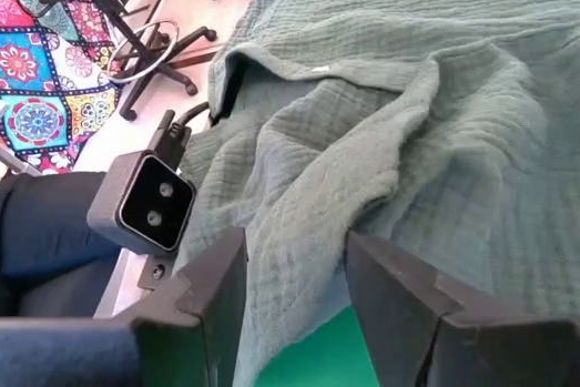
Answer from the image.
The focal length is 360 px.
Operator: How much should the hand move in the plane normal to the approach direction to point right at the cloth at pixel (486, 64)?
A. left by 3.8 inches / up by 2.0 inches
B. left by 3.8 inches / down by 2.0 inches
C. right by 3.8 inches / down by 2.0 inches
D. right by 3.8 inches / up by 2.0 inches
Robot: D
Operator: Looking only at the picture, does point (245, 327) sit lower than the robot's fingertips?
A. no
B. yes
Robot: B
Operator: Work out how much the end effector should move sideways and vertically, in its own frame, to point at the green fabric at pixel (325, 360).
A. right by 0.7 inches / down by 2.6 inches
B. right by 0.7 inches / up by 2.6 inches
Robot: A
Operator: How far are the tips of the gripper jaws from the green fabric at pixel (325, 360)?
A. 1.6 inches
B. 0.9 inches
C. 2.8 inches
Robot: C
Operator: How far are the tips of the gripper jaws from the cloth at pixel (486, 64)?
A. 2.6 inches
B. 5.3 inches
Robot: B
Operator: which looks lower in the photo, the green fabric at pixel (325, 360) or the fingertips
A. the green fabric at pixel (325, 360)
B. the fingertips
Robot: A
